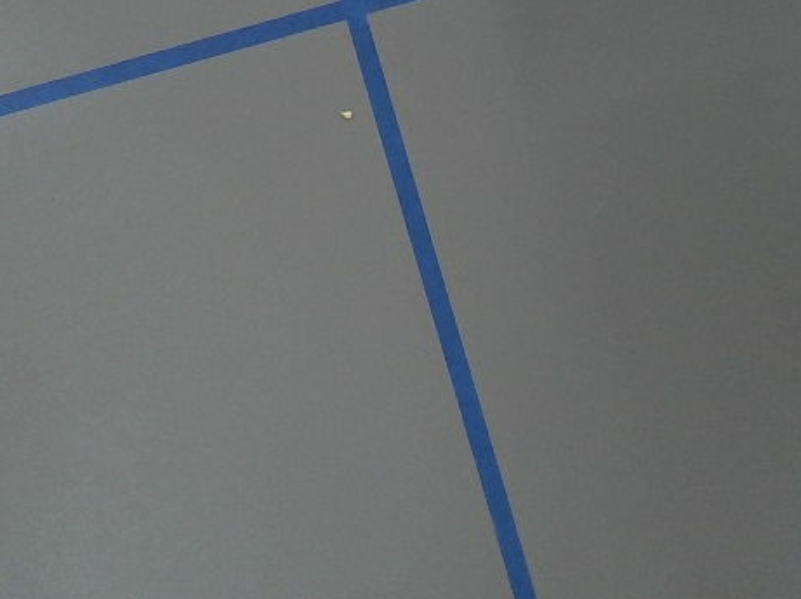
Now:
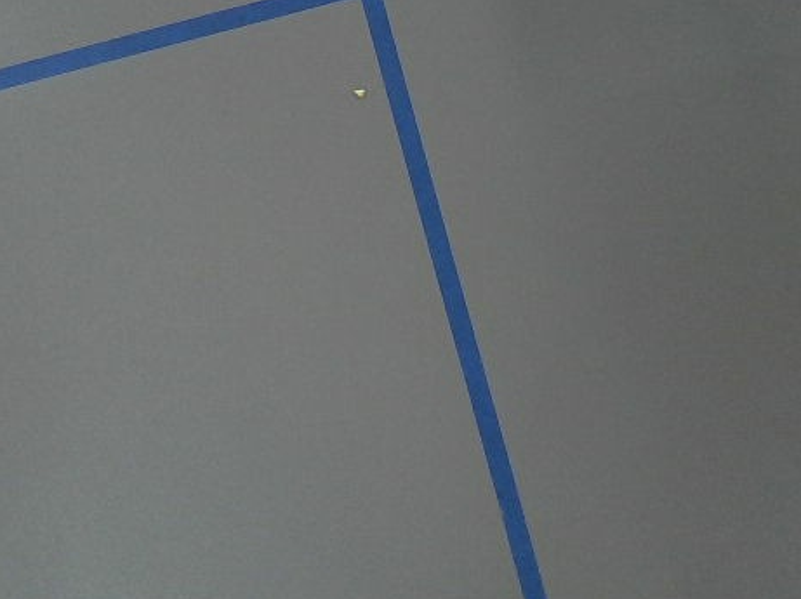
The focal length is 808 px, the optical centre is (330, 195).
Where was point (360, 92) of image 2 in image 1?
[347, 114]
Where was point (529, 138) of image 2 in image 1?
[514, 156]
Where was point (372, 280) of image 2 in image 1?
[363, 298]
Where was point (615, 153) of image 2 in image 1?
[599, 169]
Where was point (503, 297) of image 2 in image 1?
[491, 313]
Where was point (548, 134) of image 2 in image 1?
[532, 152]
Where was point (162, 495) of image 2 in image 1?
[160, 513]
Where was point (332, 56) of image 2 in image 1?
[320, 79]
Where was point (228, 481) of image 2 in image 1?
[225, 498]
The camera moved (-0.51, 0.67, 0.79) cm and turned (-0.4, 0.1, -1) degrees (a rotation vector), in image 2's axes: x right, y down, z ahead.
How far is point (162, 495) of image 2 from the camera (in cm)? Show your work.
Match in image 1: (160, 513)
Lens distortion: small
With the camera's turn undone = (160, 513) rotated by (0.4, -0.1, 1) degrees = (154, 504)
Shift in y = 504 - 495 = 9 px, too small to triangulate
Estimated depth ~ 37.2 cm
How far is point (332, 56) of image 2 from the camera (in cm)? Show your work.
Match in image 1: (320, 79)
Lens distortion: small
With the camera's turn undone = (320, 79) rotated by (0.4, -0.1, 1) degrees = (321, 73)
Shift in y = 73 - 56 = 17 px
Pixels from centre = 73 - 195 = -122 px
Depth = (focal length * move down - pixels from centre * move ahead) / shift = (808 * 0.67 - (-122) * 0.79) / 17 = (541.36 - (-96.38)) / 17 = 637.74 / 17 = 37.5 cm
